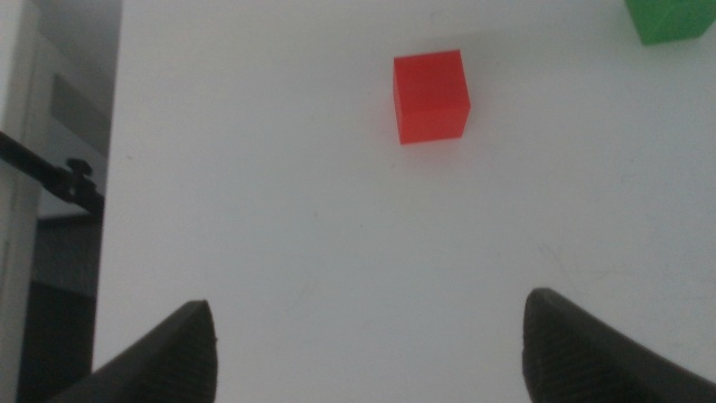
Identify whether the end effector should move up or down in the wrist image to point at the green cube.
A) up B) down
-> A
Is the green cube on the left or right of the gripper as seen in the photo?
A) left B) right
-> B
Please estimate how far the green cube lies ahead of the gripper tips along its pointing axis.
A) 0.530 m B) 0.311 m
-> B
